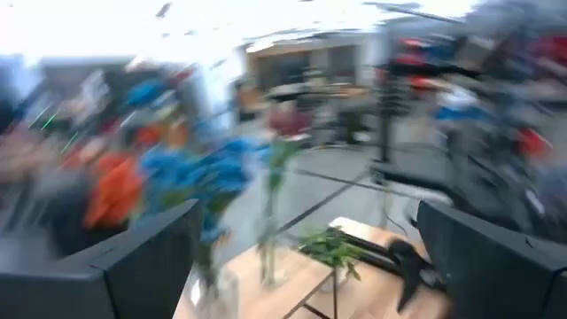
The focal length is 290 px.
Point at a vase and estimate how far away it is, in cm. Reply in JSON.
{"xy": [215, 299], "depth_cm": 41.4}
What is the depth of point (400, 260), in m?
0.472
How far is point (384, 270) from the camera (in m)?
0.769
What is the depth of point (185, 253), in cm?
9.2
